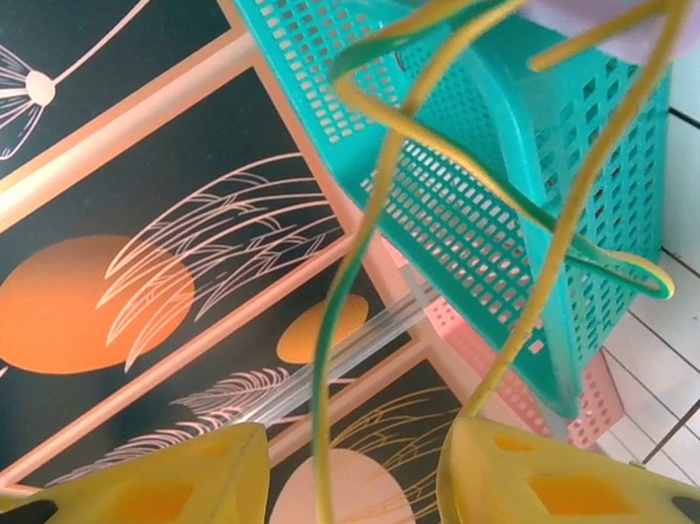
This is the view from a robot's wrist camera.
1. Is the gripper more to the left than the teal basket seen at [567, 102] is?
yes
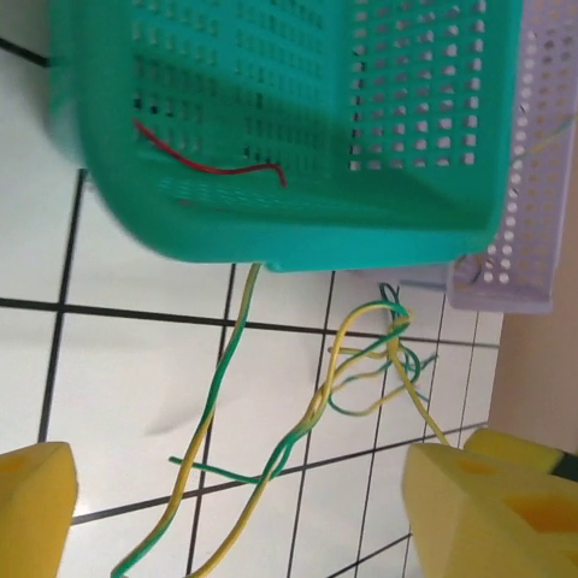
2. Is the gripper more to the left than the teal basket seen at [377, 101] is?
yes
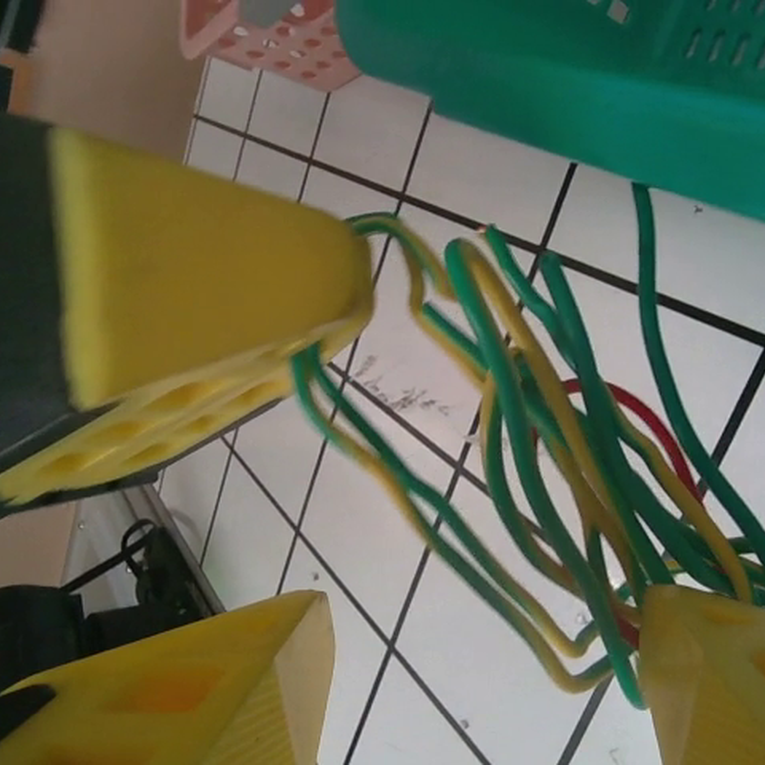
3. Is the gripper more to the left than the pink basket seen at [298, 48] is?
no
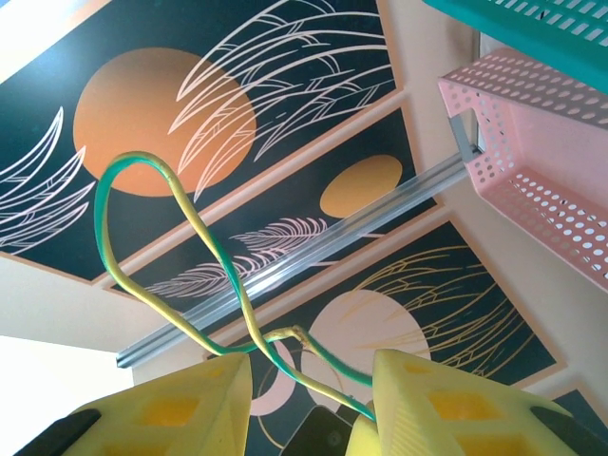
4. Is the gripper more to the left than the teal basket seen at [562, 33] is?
yes
